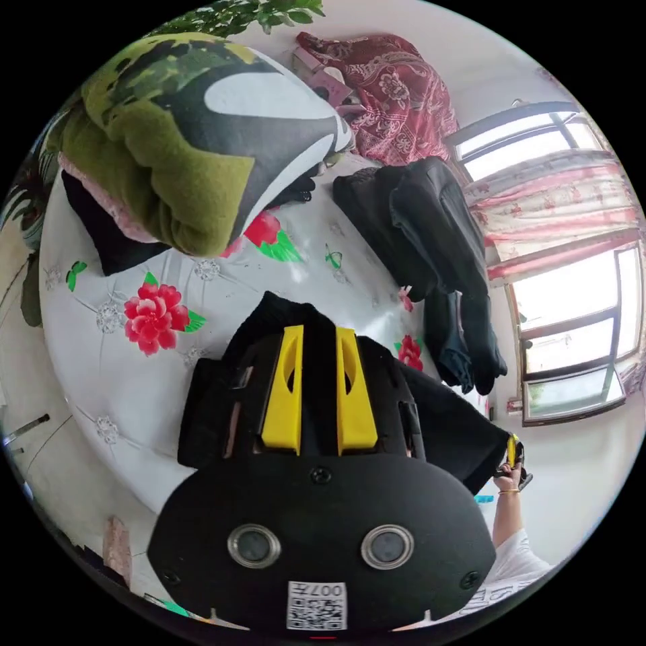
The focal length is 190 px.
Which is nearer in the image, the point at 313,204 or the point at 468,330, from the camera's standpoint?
the point at 313,204

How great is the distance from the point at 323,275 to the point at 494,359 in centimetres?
54.4

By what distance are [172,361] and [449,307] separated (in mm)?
635

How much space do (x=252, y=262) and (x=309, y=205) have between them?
18.2cm

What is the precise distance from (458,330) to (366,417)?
0.519 m

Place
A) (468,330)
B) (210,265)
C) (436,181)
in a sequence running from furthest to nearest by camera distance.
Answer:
(468,330) > (436,181) > (210,265)

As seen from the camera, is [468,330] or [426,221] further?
[468,330]

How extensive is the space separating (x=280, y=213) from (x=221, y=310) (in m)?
0.187

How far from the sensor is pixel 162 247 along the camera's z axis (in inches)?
5.88

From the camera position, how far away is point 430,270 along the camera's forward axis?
1.379 feet

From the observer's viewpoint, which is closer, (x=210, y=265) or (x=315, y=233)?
(x=210, y=265)

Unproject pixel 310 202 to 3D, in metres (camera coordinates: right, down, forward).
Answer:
(-0.028, -0.244, 0.319)

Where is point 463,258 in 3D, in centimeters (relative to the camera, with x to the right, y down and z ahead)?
(29.3, -14.8, 32.2)

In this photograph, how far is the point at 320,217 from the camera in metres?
0.327

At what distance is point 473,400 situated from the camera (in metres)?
0.906

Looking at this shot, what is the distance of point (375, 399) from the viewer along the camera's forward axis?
0.249 feet

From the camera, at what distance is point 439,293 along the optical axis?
543mm

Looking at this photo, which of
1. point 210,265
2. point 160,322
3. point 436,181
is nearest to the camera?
point 160,322

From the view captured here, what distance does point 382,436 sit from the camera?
0.062m

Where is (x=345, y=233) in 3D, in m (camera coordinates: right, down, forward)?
(0.043, -0.198, 0.366)

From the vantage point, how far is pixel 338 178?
0.358 m

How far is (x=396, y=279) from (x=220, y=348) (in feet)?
1.406

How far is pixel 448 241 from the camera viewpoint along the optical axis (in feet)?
1.025
